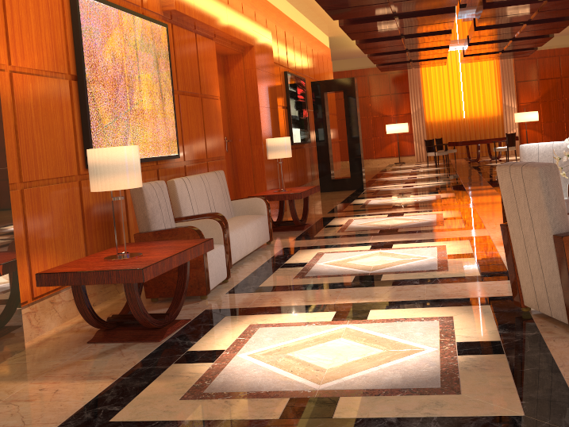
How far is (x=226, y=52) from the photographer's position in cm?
1058

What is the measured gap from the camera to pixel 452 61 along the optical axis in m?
25.8

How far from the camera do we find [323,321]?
4.73 meters

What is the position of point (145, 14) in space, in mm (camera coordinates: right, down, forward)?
(-1418, -2027, 7085)

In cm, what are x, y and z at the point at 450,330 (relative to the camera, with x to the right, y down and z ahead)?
(99, 69, 423)

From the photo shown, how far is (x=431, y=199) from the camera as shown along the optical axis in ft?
39.4

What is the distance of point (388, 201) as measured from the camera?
12278 mm

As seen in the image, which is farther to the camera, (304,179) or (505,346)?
(304,179)

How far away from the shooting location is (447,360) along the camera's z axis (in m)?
3.70

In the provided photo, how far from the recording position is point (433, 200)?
38.8ft

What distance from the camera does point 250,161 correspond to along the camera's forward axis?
36.1 ft

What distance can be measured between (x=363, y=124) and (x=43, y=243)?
74.2ft

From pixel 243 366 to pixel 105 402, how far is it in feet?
2.47

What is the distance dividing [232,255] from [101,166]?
2.55m

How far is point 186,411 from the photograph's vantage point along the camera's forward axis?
3.36 meters

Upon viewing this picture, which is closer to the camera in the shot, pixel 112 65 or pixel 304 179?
pixel 112 65

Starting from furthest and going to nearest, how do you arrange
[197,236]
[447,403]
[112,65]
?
[112,65] → [197,236] → [447,403]

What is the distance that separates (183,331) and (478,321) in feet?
6.33

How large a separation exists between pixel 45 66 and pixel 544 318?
3.88m

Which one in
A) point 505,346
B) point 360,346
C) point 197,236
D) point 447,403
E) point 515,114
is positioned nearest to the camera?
point 447,403

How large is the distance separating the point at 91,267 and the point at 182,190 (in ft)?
8.49

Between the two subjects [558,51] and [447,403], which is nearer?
[447,403]

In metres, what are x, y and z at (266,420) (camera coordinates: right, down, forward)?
(-0.08, 0.90, 3.16)
